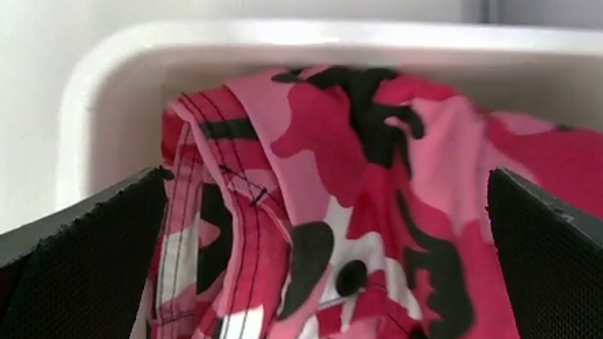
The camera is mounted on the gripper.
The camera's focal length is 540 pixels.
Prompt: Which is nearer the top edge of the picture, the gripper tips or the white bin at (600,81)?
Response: the white bin at (600,81)

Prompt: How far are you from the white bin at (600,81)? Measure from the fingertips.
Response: 18.0 centimetres

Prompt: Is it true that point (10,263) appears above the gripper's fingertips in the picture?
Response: no

